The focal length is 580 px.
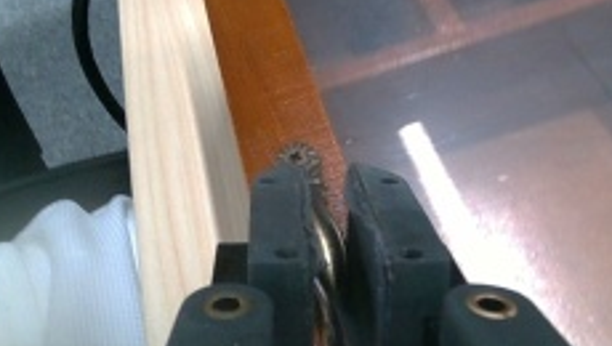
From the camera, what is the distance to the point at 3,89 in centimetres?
41.6

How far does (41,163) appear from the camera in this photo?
0.48 meters

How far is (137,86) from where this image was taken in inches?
10.19

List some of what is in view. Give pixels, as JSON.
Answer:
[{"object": "small ornate metal clasp", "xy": [296, 158]}]

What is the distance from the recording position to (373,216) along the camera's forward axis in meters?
0.09

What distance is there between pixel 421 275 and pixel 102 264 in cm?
24.9

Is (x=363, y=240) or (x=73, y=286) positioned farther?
(x=73, y=286)

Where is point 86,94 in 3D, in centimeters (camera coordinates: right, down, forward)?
(-52.1, -18.6, 133.8)

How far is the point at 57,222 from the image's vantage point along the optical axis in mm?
320

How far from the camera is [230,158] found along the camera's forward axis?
0.23 m

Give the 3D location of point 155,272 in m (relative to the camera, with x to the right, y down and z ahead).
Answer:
(-0.054, 0.036, 0.202)

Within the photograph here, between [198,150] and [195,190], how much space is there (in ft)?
0.06

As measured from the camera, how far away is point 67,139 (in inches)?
49.94

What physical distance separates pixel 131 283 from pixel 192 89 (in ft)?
0.34

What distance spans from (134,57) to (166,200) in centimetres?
8.8

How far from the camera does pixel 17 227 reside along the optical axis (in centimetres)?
40.9
